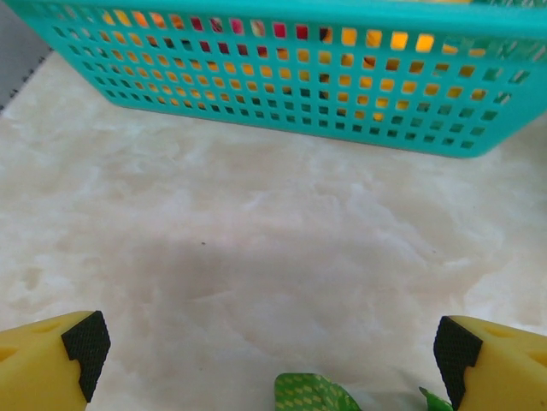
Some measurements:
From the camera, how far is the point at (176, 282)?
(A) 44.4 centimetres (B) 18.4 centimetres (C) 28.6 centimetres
(B) 18.4 centimetres
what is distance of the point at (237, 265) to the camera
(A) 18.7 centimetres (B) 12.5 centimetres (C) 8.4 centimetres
(A) 18.7 centimetres
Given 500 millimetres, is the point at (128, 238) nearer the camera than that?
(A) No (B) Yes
(B) Yes
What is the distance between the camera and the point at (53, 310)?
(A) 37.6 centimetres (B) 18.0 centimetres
(B) 18.0 centimetres
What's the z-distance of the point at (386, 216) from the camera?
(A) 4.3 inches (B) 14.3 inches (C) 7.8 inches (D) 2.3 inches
(C) 7.8 inches
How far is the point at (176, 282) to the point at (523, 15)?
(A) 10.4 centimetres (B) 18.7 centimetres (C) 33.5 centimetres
(B) 18.7 centimetres
